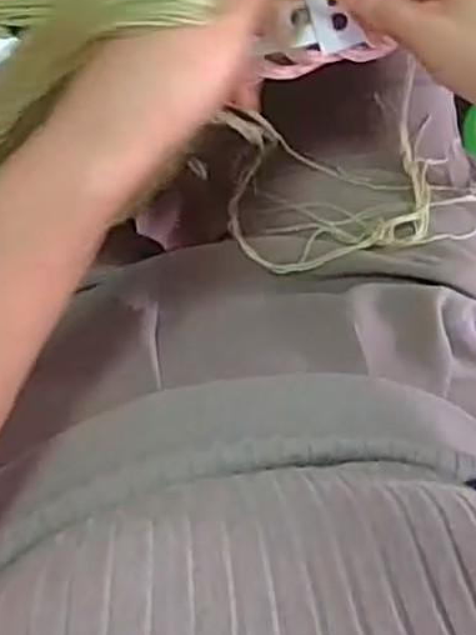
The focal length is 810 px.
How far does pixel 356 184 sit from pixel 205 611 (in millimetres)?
337

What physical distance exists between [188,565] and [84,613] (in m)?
0.037

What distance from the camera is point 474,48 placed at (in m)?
0.352

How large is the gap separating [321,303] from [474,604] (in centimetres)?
23.7

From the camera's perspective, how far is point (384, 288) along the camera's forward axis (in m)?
0.487

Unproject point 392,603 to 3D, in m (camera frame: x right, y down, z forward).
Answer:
(0.053, 0.094, 0.280)

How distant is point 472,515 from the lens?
312 millimetres

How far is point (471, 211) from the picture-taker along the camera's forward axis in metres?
0.554

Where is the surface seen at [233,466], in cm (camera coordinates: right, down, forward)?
(0.0, 6.8, 39.9)

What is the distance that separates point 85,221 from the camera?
1.099 ft

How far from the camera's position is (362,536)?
310mm

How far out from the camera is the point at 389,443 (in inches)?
16.31

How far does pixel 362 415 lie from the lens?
420 millimetres

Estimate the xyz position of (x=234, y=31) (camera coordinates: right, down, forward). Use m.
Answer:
(-0.002, -0.124, 0.344)

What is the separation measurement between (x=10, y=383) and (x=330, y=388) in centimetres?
15.4

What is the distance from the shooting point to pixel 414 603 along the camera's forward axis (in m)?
0.280
